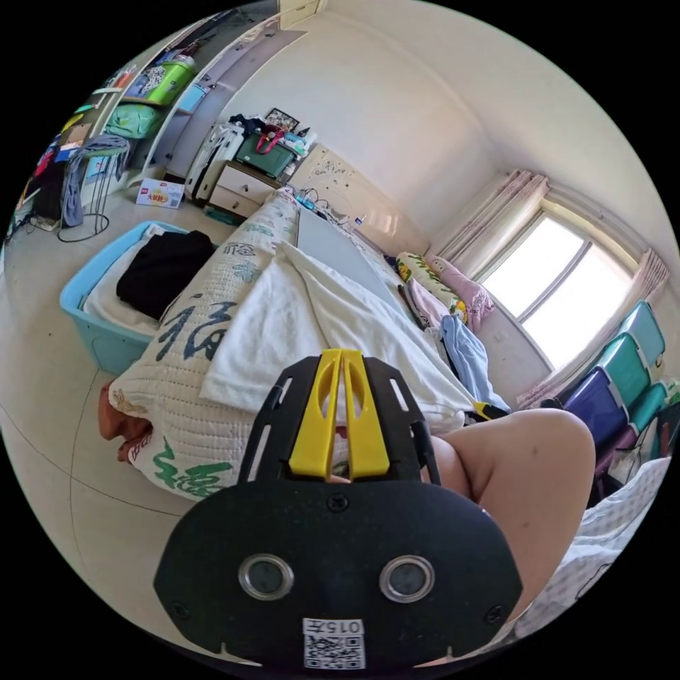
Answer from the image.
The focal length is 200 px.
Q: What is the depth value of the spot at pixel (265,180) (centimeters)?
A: 136.6cm
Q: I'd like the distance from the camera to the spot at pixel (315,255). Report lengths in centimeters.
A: 59.6cm
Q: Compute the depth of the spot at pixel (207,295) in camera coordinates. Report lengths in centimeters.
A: 23.5cm
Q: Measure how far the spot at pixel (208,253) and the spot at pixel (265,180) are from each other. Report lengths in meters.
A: 1.426m
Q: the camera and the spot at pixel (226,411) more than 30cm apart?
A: no
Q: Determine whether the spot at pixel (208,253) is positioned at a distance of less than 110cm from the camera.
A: yes
